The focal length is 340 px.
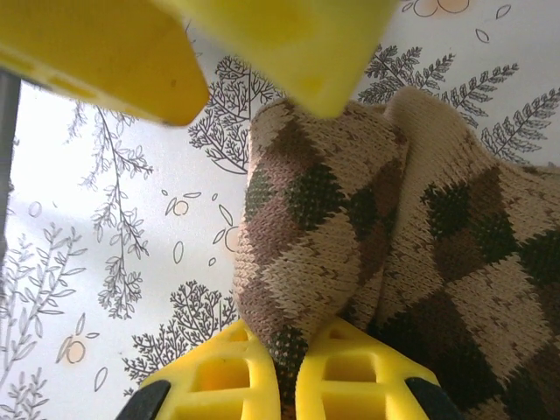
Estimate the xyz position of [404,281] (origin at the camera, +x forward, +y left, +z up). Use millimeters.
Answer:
(93, -34, -20)

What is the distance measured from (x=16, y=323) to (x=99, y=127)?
0.09 meters

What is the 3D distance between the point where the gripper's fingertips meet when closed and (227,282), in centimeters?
3.4

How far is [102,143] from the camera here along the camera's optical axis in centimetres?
14.4

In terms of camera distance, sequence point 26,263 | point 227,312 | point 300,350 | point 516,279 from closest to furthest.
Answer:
point 300,350 → point 516,279 → point 227,312 → point 26,263

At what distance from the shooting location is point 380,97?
12.5 cm

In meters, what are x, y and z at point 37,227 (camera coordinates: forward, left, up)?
(0.141, 0.102, -0.007)

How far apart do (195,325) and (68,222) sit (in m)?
0.07

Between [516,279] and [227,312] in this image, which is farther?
[227,312]

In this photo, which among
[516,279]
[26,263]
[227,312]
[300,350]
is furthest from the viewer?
[26,263]

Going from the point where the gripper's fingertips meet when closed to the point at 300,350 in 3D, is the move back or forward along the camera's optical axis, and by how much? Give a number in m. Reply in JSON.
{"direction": "back", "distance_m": 0.022}

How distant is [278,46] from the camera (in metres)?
0.04

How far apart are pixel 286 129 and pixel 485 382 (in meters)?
0.08

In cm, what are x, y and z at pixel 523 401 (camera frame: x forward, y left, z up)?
(8.6, -6.1, -4.9)

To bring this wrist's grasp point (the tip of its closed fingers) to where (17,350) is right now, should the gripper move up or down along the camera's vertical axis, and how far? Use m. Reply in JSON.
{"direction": "down", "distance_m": 0.018}

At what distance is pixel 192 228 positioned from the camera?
126 millimetres

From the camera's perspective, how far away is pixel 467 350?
0.290ft

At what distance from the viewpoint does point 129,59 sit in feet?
0.26

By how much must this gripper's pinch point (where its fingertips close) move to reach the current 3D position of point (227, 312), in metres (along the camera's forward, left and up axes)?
(0.023, 0.020, 0.001)

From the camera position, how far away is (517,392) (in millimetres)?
86

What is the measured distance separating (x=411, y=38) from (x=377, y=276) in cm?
9.3

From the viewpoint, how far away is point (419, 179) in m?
0.10

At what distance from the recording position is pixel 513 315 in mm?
90

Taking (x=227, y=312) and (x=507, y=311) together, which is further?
(x=227, y=312)

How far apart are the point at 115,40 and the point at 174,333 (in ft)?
0.30

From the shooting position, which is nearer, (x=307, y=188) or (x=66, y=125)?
(x=307, y=188)

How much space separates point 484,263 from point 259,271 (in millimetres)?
63
